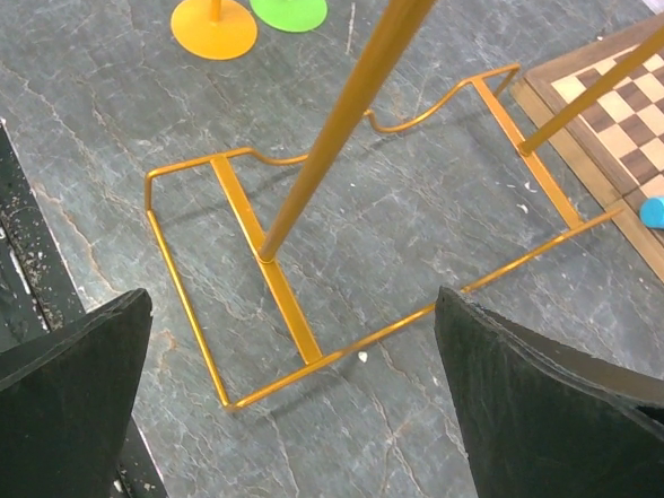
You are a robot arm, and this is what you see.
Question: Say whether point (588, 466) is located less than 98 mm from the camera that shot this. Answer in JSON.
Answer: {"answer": true}

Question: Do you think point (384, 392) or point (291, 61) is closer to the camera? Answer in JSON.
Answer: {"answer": "point (384, 392)"}

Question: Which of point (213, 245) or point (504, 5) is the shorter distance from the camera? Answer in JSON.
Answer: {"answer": "point (213, 245)"}

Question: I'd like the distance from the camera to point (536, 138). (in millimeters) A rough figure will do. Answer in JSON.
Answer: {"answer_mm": 378}

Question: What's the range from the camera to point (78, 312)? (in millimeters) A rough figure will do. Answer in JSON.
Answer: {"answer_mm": 302}

